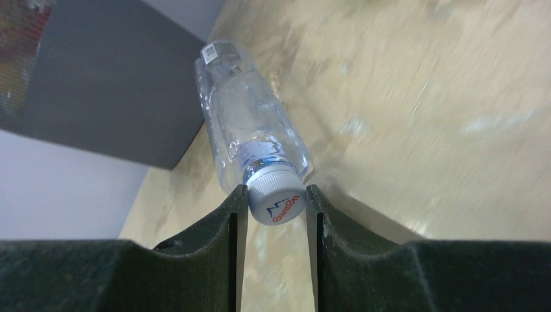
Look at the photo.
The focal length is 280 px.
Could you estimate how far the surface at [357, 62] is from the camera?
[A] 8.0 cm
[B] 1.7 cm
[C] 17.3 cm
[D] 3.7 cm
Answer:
[C]
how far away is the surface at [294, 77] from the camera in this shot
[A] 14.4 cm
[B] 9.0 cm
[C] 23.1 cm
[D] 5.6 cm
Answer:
[C]
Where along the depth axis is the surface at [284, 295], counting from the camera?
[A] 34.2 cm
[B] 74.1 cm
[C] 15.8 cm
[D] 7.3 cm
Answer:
[C]
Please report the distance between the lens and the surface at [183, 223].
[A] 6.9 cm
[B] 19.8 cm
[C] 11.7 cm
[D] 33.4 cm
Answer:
[D]
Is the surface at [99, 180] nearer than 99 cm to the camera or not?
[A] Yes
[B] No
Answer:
[A]
